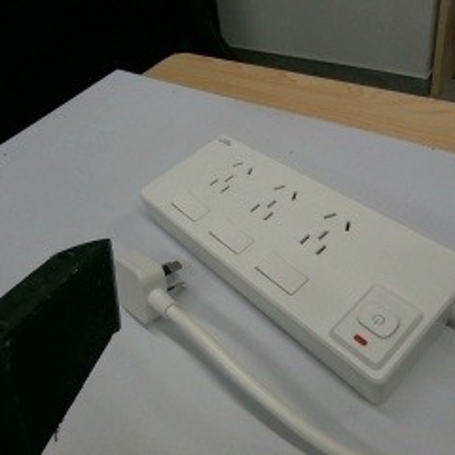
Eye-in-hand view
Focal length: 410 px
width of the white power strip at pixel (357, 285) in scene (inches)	3.4
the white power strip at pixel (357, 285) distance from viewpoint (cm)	21.6
